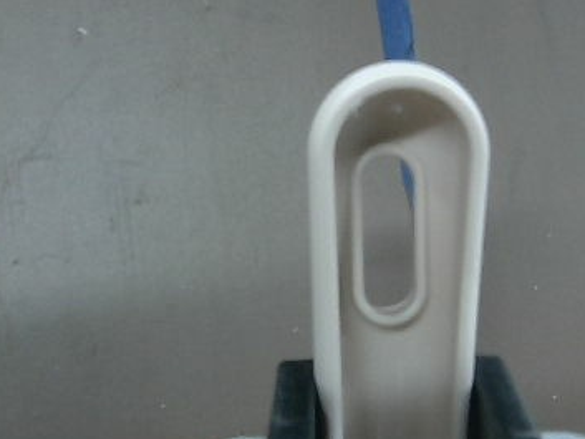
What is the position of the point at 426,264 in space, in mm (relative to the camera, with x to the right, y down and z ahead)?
(26, 9, 152)

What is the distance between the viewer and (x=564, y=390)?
0.783ft

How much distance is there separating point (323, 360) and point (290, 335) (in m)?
0.091

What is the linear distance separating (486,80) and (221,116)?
0.085m

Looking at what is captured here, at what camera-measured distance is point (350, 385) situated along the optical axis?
0.161 meters

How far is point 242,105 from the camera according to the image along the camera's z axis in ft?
0.790

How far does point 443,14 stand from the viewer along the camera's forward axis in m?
0.247

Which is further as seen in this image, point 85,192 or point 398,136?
point 85,192

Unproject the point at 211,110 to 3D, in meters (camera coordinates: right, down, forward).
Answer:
(-0.025, -0.034, 0.240)

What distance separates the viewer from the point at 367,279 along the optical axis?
0.238 metres

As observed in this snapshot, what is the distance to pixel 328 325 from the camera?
0.144 metres

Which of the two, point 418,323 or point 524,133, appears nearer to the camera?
point 418,323

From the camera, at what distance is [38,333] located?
23.2 centimetres

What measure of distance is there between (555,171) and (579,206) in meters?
0.013

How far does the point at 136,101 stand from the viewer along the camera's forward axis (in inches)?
9.42

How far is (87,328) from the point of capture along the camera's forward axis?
0.233m

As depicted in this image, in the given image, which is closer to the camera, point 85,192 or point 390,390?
point 390,390

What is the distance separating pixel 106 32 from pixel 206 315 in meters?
0.092

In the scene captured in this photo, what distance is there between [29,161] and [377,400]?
0.134 metres

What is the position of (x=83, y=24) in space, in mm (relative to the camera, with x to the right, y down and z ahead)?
(-64, -60, 240)
